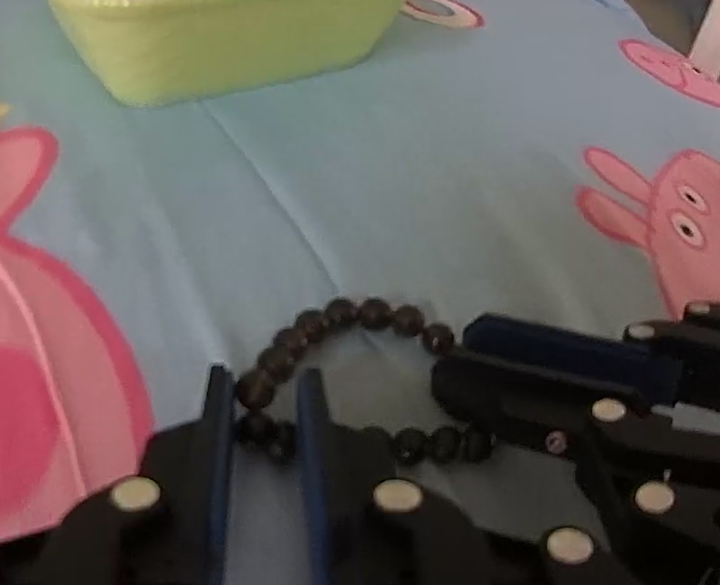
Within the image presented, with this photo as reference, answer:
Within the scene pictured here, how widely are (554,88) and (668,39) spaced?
418mm

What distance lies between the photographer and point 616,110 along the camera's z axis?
29.9 cm

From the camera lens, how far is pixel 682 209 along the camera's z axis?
0.245 m

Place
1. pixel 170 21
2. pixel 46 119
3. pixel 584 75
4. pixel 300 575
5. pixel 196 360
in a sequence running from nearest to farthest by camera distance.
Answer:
pixel 300 575, pixel 196 360, pixel 170 21, pixel 46 119, pixel 584 75

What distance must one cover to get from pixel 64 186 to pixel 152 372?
8.0cm

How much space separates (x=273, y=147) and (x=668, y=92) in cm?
30.5

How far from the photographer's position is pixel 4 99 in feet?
0.625

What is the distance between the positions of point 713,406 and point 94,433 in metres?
0.158

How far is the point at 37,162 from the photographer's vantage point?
0.563ft

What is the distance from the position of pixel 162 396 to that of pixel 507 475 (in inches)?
3.57

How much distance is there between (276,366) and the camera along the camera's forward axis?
0.139 meters

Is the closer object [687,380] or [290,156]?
[687,380]

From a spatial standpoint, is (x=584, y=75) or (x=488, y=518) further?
(x=584, y=75)

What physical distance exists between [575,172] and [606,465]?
6.77 inches

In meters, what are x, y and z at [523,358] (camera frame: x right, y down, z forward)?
(0.043, 0.017, 0.141)

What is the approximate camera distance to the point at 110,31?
0.166 m

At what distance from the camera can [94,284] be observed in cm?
14.6

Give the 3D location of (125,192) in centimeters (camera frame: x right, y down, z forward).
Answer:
(-7.7, -3.3, 17.2)

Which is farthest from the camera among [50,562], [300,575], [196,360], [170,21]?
[170,21]

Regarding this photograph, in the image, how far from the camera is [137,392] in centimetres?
13.0

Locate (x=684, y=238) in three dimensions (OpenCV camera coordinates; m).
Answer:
(0.153, -0.022, 0.230)

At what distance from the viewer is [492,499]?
0.441 ft

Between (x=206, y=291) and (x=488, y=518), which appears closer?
(x=488, y=518)
